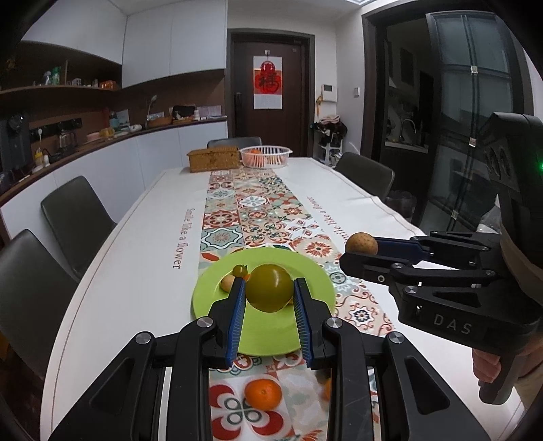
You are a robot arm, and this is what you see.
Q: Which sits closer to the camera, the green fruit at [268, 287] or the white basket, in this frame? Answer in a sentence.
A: The green fruit sits closer.
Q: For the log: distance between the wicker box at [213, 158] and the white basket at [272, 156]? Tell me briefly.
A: About 10.9 inches, straight-line.
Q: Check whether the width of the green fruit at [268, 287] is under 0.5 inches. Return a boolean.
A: false
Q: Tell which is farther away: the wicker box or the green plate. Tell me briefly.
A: Looks like the wicker box.
